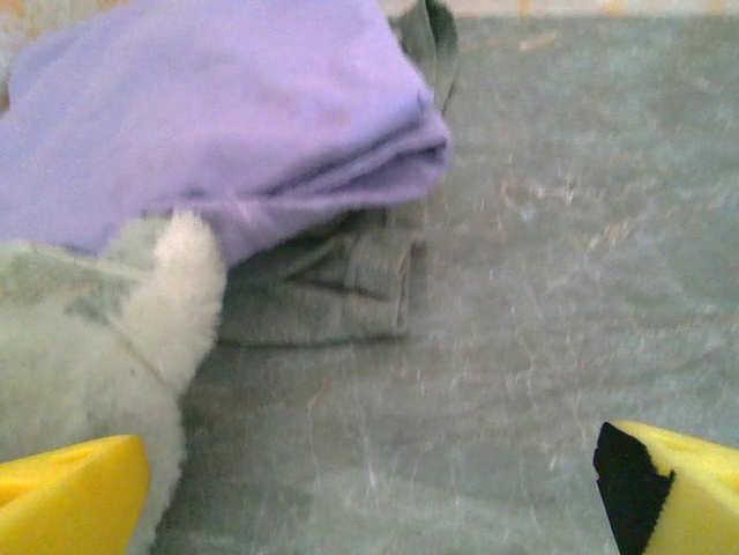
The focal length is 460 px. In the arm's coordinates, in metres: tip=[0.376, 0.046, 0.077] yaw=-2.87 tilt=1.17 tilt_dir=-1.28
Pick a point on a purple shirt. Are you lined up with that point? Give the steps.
Purple shirt: at (208, 127)
Going straight down, the gripper lands at: (387, 523)
Error right in the image: about -0.060 m
Error up in the image: about 0.123 m
Image right, in the arm's axes = (cos(yaw), sin(yaw)) = (cos(-2.87), sin(-2.87)) = (-0.963, -0.268)
Image up, in the arm's axes = (-sin(yaw), cos(yaw)) = (0.268, -0.963)
Move = error right * image right + error up * image up = -0.060 * (-0.963, -0.268) + 0.123 * (0.268, -0.963) = (0.091, -0.102) m
Target = tip + move = (0.376, 0.046) + (0.091, -0.102) = (0.467, -0.056) m
Distance to move = sqrt(0.091^2 + (-0.102)^2) = 0.137 m
Lined up (within 0.02 m)? 0.137 >= 0.02, so no
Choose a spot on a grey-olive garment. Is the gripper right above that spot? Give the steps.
Grey-olive garment: at (335, 283)
Going straight down, the gripper lands at: (387, 523)
Error right in the image: about -0.017 m
Error up in the image: about 0.085 m
Image right, in the arm's axes = (cos(yaw), sin(yaw)) = (cos(-2.87), sin(-2.87)) = (-0.963, -0.268)
Image up, in the arm's axes = (-sin(yaw), cos(yaw)) = (0.268, -0.963)
Move = error right * image right + error up * image up = -0.017 * (-0.963, -0.268) + 0.085 * (0.268, -0.963) = (0.039, -0.077) m
Target = tip + move = (0.376, 0.046) + (0.039, -0.077) = (0.415, -0.031) m
Distance to move = sqrt(0.039^2 + (-0.077)^2) = 0.086 m
Lined up (within 0.02 m)? 0.086 >= 0.02, so no
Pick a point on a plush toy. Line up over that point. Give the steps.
Plush toy: at (81, 335)
Going straight down, the gripper lands at: (387, 523)
Error right in the image: about -0.068 m
Error up in the image: about 0.026 m
Image right, in the arm's axes = (cos(yaw), sin(yaw)) = (cos(-2.87), sin(-2.87)) = (-0.963, -0.268)
Image up, in the arm's axes = (-sin(yaw), cos(yaw)) = (0.268, -0.963)
Move = error right * image right + error up * image up = -0.068 * (-0.963, -0.268) + 0.026 * (0.268, -0.963) = (0.072, -0.007) m
Target = tip + move = (0.376, 0.046) + (0.072, -0.007) = (0.448, 0.039) m
Distance to move = sqrt(0.072^2 + (-0.007)^2) = 0.072 m
Lined up to begin with (within 0.02 m)? 0.072 >= 0.02, so no
